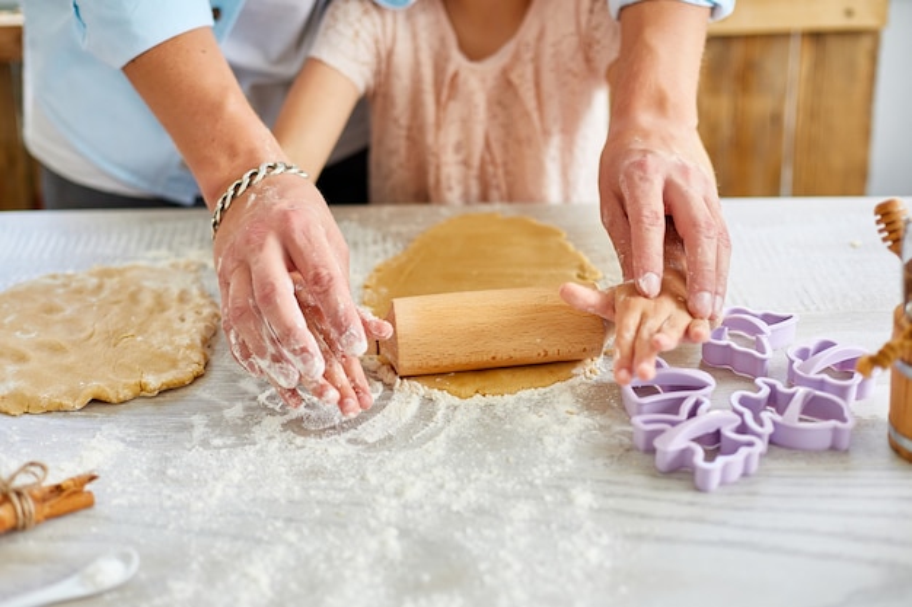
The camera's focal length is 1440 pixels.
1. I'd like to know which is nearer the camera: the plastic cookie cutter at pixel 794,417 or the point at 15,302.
The plastic cookie cutter at pixel 794,417.
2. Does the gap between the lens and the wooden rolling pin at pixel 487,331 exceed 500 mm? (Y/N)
Y
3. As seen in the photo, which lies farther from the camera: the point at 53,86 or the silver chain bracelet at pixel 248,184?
The point at 53,86 is deeper.
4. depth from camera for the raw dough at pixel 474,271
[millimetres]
Roughly 1241 mm from the viewpoint.
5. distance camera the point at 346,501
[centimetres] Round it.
Estimated at 93 cm.
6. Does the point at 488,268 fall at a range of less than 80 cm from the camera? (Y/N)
N
